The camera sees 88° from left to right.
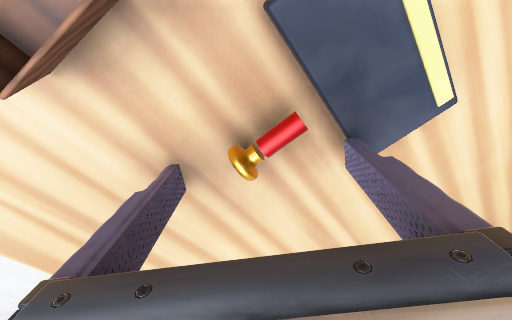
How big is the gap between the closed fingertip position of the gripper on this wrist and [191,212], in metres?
0.083

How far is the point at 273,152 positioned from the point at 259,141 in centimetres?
1.2

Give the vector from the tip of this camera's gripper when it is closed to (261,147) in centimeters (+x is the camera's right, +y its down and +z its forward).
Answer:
(-0.1, -1.3, -2.6)

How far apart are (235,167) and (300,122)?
53 mm

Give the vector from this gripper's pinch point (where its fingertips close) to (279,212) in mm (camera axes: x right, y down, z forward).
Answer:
(18, 47, 49)

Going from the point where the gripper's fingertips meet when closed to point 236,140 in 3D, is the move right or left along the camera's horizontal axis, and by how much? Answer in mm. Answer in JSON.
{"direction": "left", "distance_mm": 20}

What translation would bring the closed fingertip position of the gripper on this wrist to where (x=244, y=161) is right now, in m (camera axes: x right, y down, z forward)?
(-0.013, -0.004, -0.026)

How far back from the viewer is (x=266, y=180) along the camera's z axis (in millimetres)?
233

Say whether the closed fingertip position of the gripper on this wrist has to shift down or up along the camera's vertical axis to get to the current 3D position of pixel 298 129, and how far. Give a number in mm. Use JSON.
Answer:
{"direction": "up", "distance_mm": 25}

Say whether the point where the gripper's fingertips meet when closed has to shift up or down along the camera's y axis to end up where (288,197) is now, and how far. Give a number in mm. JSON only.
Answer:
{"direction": "down", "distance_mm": 31}

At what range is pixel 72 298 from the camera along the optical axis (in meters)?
0.073

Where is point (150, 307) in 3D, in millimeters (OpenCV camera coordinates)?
(-26, 37, 66)

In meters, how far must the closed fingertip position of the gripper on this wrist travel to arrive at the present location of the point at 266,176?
0.024

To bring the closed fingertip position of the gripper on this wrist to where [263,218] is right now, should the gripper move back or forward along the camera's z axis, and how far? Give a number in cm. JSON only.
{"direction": "forward", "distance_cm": 5.1}

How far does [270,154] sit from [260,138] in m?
0.013

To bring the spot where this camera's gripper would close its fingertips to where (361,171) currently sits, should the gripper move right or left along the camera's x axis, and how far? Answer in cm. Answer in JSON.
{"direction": "right", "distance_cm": 6.2}

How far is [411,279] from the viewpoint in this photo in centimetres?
6.2

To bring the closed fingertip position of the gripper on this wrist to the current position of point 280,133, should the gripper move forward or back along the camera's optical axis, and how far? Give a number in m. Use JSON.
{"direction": "back", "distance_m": 0.030}

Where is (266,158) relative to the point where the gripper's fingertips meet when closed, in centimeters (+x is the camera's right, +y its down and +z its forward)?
(0.4, -0.6, 1.1)

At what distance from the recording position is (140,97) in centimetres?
17.6
